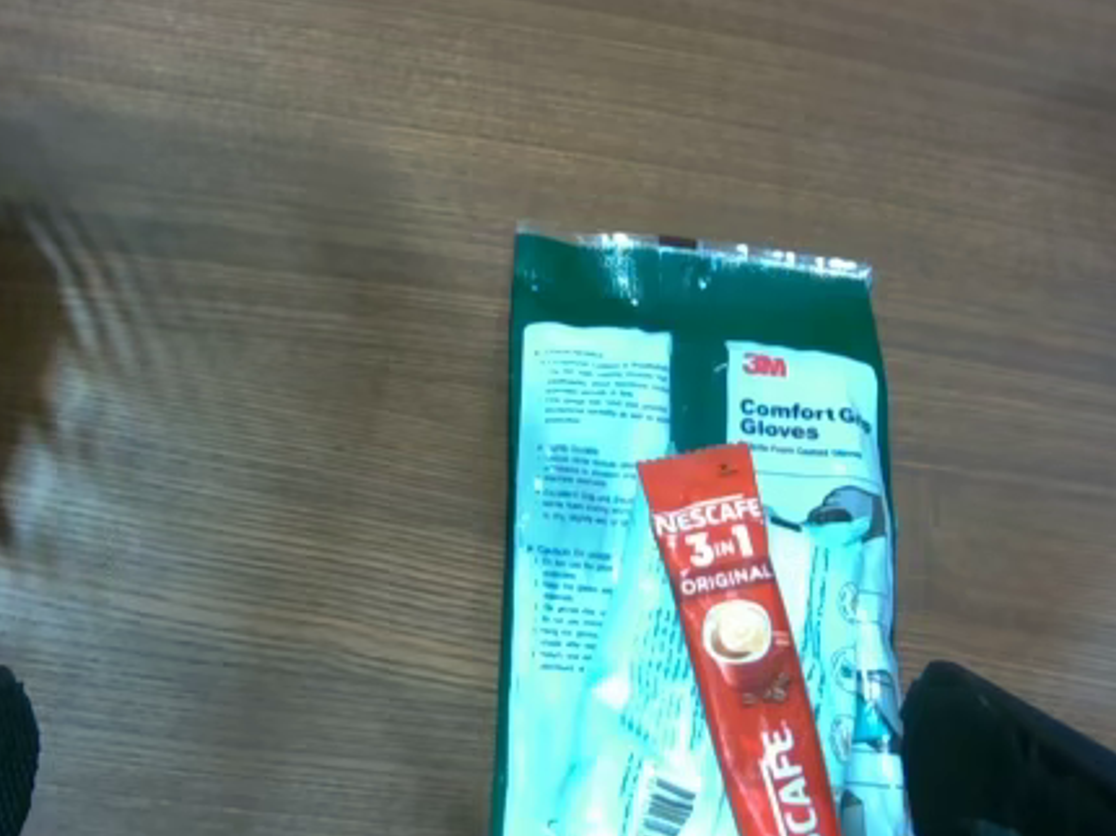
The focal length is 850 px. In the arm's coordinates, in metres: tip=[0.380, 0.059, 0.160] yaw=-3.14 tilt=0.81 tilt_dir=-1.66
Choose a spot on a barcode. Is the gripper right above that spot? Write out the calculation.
Barcode: pixel (670, 800)
Where the gripper would land: (416, 719)
Offset right in the picture: about 0.067 m
Offset up in the picture: about -0.020 m
Picture right, in the arm's axes = (cos(yaw), sin(yaw)) = (cos(-3.14), sin(-3.14)) = (-1.000, -0.002)
Picture up, in the arm's axes = (-sin(yaw), cos(yaw)) = (0.002, -1.000)
Move = offset right * picture right + offset up * picture up = 0.067 * (-1.000, -0.002) + (-0.020) * (0.002, -1.000) = (-0.067, 0.020) m
Goal = tip + move = (0.380, 0.059) + (-0.067, 0.020) = (0.313, 0.079) m
Distance to move = sqrt((-0.067)^2 + 0.020^2) = 0.070 m
Lined up (within 0.02 m)? 0.070 >= 0.02, so no
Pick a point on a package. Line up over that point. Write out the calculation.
Package: pixel (694, 346)
Where the gripper would land: (416, 719)
Offset right in the picture: about 0.091 m
Offset up in the picture: about 0.123 m
Picture right, in the arm's axes = (cos(yaw), sin(yaw)) = (cos(-3.14), sin(-3.14)) = (-1.000, -0.002)
Picture up, in the arm's axes = (-sin(yaw), cos(yaw)) = (0.002, -1.000)
Move = offset right * picture right + offset up * picture up = 0.091 * (-1.000, -0.002) + 0.123 * (0.002, -1.000) = (-0.091, -0.123) m
Goal = tip + move = (0.380, 0.059) + (-0.091, -0.123) = (0.289, -0.064) m
Distance to move = sqrt((-0.091)^2 + (-0.123)^2) = 0.153 m
Lined up to begin with (within 0.02 m)? 0.153 >= 0.02, so no
